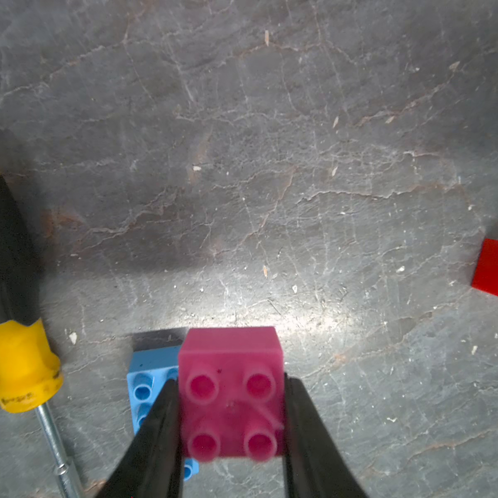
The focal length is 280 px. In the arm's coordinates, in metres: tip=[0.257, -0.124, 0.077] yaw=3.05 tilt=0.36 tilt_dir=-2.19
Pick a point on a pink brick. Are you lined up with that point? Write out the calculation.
Pink brick: at (230, 360)
Spot straight below the gripper: (229, 400)
Error right in the picture ≈ -0.002 m
Error up in the picture ≈ 0.020 m
Picture right, in the arm's axes = (cos(yaw), sin(yaw)) = (cos(3.05), sin(3.05)) = (-0.996, 0.091)
Picture up, in the arm's axes = (-sin(yaw), cos(yaw)) = (-0.091, -0.996)
Move = error right × picture right + error up × picture up = -0.002 × (-0.996, 0.091) + 0.020 × (-0.091, -0.996) = (0.000, -0.020) m
Goal = tip + move = (0.257, -0.124) + (0.000, -0.020) = (0.257, -0.144) m
Distance to move = √(0.000² + (-0.020)²) = 0.02000 m
Lined up (within 0.02 m)? 0.02000 ≥ 0.02, so no
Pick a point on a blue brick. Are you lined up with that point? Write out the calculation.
Blue brick: at (155, 364)
Spot straight below the gripper: (229, 400)
Error right in the picture ≈ -0.030 m
Error up in the picture ≈ -0.017 m, after correcting for the viewing angle (in raw pixels, the point is above the landing spot)
Picture right, in the arm's axes = (cos(yaw), sin(yaw)) = (cos(3.05), sin(3.05)) = (-0.996, 0.091)
Picture up, in the arm's axes = (-sin(yaw), cos(yaw)) = (-0.091, -0.996)
Move = error right × picture right + error up × picture up = -0.030 × (-0.996, 0.091) + (-0.017) × (-0.091, -0.996) = (0.031, 0.014) m
Goal = tip + move = (0.257, -0.124) + (0.031, 0.014) = (0.288, -0.110) m
Distance to move = √(0.031² + 0.014²) = 0.034 m
Lined up (within 0.02 m)? 0.034 ≥ 0.02, so no
